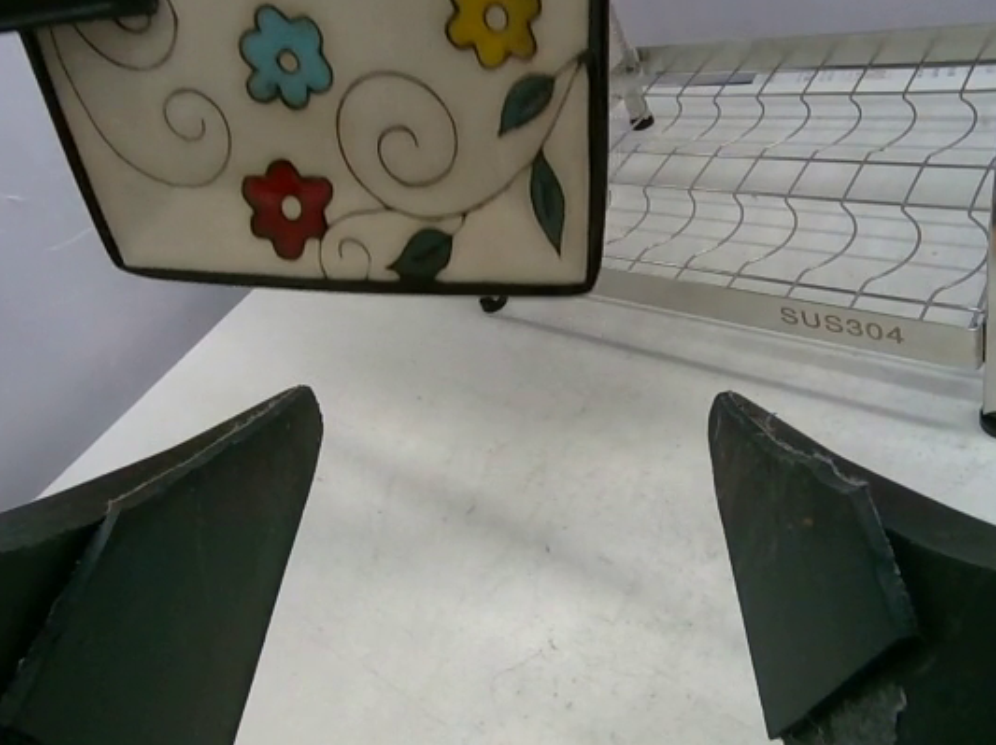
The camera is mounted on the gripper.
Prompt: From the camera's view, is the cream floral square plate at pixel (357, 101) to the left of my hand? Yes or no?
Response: Yes.

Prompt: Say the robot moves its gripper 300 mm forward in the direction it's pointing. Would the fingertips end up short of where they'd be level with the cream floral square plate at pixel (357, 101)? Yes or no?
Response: No.

